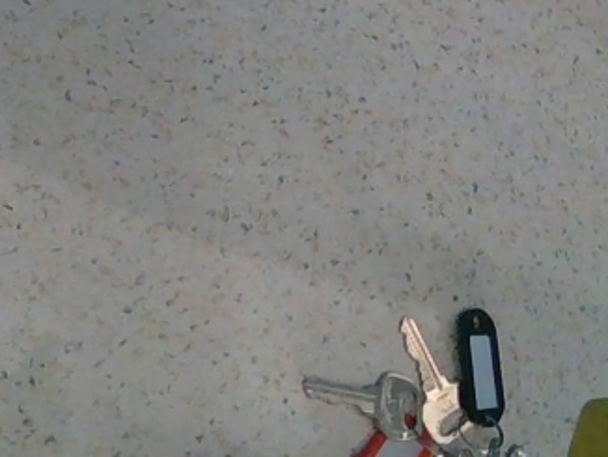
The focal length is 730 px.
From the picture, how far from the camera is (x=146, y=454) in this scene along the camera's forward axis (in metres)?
0.253

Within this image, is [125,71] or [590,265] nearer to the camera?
[125,71]

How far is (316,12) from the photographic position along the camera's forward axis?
0.313m

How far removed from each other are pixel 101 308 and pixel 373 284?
0.115 m

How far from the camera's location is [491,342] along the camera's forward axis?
12.95 inches

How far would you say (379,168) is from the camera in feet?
1.044

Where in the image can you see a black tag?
[478, 368]

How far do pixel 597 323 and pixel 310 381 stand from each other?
0.518 ft

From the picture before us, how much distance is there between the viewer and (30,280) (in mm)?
240

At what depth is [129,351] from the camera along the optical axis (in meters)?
0.254

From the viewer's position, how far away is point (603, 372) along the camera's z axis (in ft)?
1.200

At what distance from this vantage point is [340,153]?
12.17 inches

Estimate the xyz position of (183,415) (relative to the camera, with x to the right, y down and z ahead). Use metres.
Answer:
(-0.043, 0.066, 0.261)

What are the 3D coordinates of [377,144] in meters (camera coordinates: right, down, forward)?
(0.031, -0.037, 0.319)

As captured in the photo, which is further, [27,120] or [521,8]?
[521,8]

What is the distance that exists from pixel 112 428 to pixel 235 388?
4.8cm

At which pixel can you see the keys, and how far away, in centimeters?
[407,415], 30.7 centimeters

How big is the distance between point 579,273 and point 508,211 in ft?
0.160

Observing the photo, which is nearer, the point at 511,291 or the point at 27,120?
the point at 27,120
